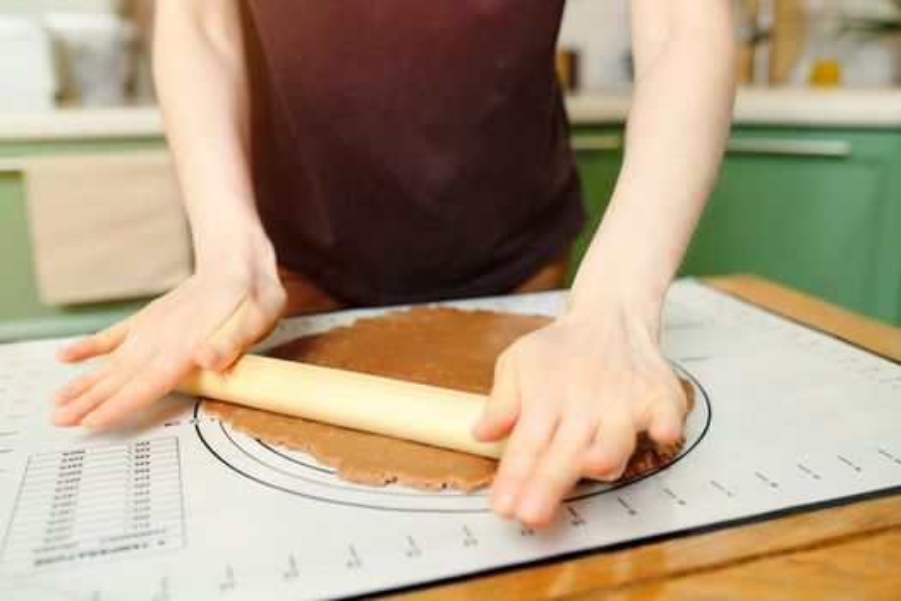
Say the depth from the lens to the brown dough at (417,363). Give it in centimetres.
76.9 centimetres

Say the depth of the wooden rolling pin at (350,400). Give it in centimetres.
66.5 centimetres

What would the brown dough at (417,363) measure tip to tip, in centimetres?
30.4 centimetres

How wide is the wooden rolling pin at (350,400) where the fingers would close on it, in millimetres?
29 millimetres

